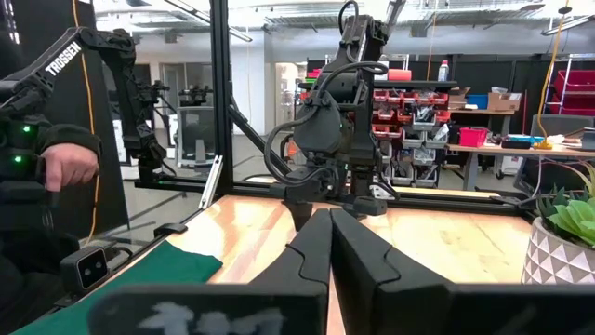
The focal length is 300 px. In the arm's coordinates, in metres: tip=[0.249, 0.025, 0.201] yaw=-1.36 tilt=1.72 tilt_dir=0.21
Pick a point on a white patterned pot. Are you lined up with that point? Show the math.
White patterned pot: pixel (559, 261)
Where the gripper would land if it went straight down: below the picture
Gap right in the picture ≈ 0.249 m
Gap up in the picture ≈ 0.169 m
Picture right, in the arm's axes = (cos(yaw), sin(yaw)) = (cos(-1.36), sin(-1.36)) = (0.209, -0.978)
Picture up, in the arm's axes = (-sin(yaw), cos(yaw)) = (0.978, 0.209)
Move = gap right × picture right + gap up × picture up = 0.249 × (0.209, -0.978) + 0.169 × (0.978, 0.209) = (0.217, -0.208) m
Goal = tip + move = (0.249, 0.025) + (0.217, -0.208) = (0.466, -0.183) m
Length of the move = √(0.217² + (-0.208)²) = 0.301 m
Lined up (within 0.02 m)? 0.301 ≥ 0.02, so no
